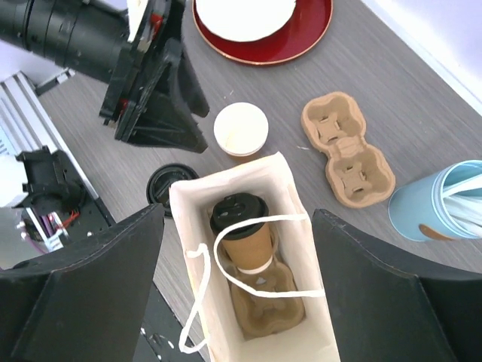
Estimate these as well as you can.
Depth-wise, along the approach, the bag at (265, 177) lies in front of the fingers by 15.0 cm.
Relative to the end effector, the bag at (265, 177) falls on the right.
